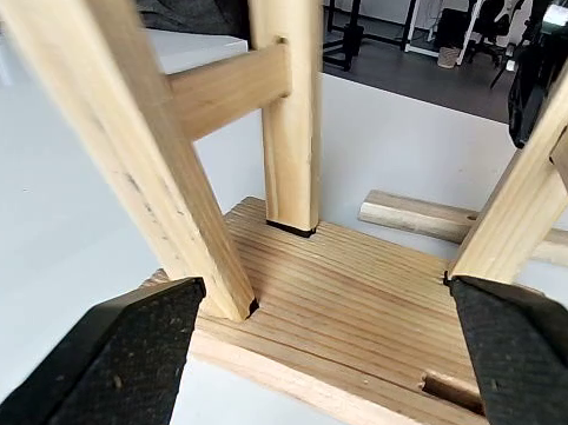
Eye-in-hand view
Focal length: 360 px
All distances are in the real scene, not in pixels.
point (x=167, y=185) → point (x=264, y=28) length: 10.7 centimeters
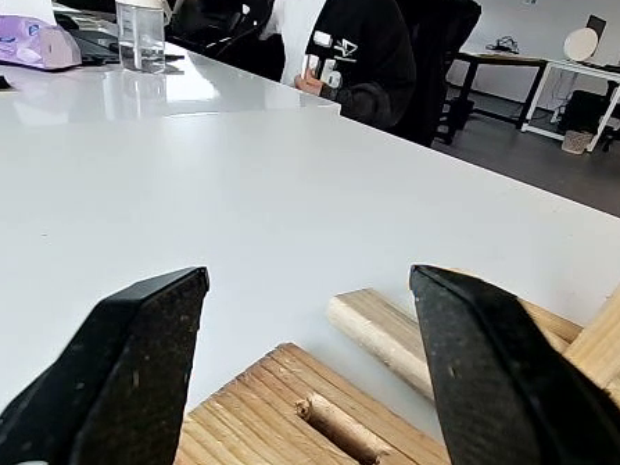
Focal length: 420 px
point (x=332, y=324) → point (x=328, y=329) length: 1.1 centimeters
